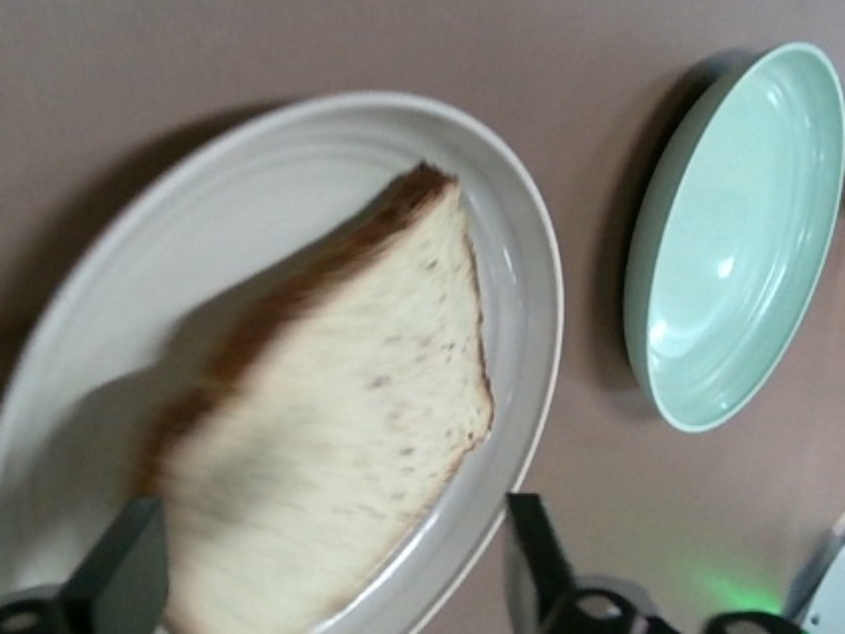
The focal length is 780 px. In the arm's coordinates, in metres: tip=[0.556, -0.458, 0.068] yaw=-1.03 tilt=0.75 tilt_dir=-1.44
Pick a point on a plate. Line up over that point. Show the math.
Plate: at (101, 348)
Where the gripper would land: (217, 423)
Gap right in the picture ≈ -0.023 m
Gap up in the picture ≈ 0.026 m
Picture right, in the arm's axes = (cos(yaw), sin(yaw)) = (cos(-1.03), sin(-1.03)) = (0.515, -0.857)
Picture up, in the arm's axes = (-sin(yaw), cos(yaw)) = (0.857, 0.515)
Move = gap right · picture right + gap up · picture up = -0.023 · (0.515, -0.857) + 0.026 · (0.857, 0.515) = (0.010, 0.033) m
Goal = tip + move = (0.556, -0.458) + (0.010, 0.033) = (0.566, -0.425) m
Length of the move = √(0.010² + 0.033²) = 0.034 m
Lined up already (within 0.02 m)? 0.034 ≥ 0.02, so no
